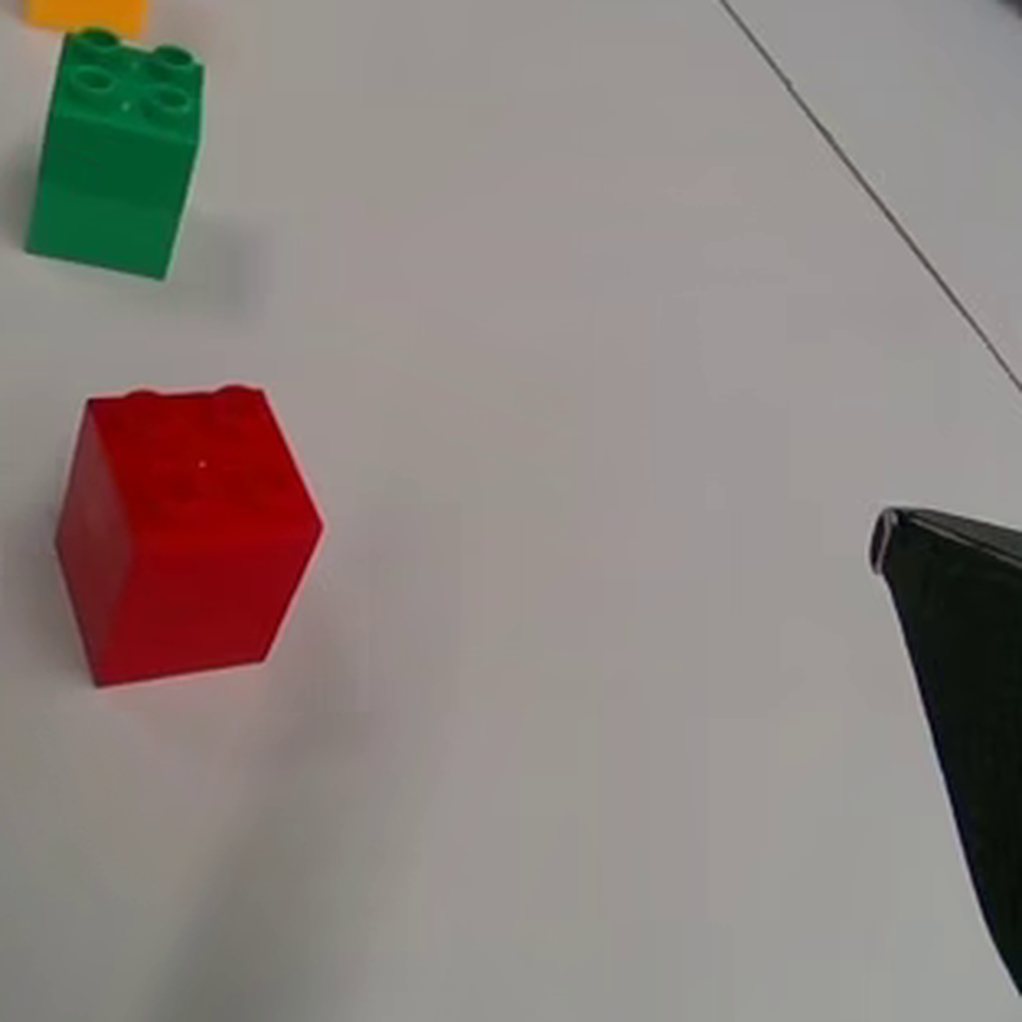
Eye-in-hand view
Question: Splitting the image down the middle, would the right piece hold less or more of the small green studded plastic brick at <125, 106> than the left piece?
Options: less | more
Answer: less

Question: Which half of the photo, left or right, would you crop off to keep the small green studded plastic brick at <125, 106>?
Options: right | left
Answer: right

